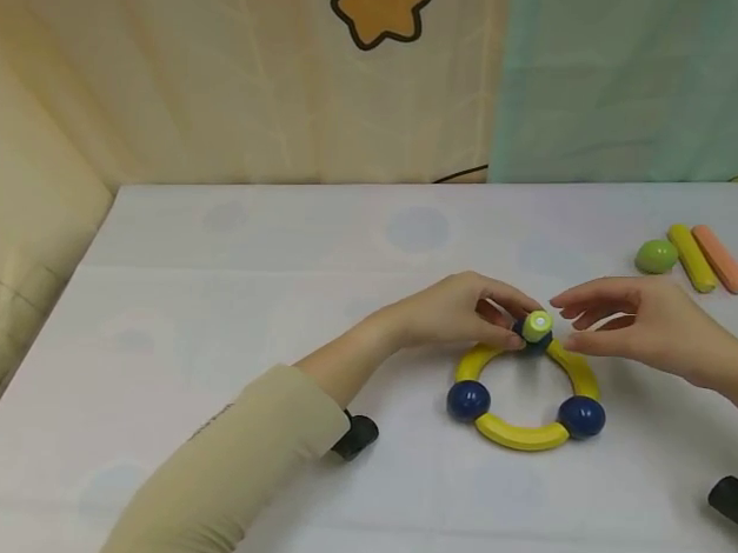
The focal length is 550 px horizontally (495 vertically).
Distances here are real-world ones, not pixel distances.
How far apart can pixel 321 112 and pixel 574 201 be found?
0.289 m

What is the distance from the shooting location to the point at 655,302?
36.0cm

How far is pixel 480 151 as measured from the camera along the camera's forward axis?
0.593 m

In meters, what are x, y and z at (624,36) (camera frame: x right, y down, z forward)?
(0.218, -0.226, 0.460)

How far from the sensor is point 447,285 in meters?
0.423

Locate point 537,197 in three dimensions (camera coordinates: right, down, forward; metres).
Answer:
(0.187, -0.097, 0.597)

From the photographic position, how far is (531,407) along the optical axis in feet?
1.423

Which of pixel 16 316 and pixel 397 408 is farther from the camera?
pixel 16 316

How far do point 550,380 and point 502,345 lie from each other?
57 mm

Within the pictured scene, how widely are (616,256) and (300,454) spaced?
36.4cm

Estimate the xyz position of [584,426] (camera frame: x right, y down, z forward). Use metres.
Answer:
(0.164, 0.127, 0.403)

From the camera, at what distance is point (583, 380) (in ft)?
1.425

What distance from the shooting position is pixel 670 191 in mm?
584

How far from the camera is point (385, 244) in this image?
57.1cm

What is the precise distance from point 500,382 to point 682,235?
257 mm

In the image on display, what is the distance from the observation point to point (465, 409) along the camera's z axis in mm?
425

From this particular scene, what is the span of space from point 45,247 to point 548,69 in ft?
1.747

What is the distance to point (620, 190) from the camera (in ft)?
1.947

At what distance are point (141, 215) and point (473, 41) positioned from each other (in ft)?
1.347
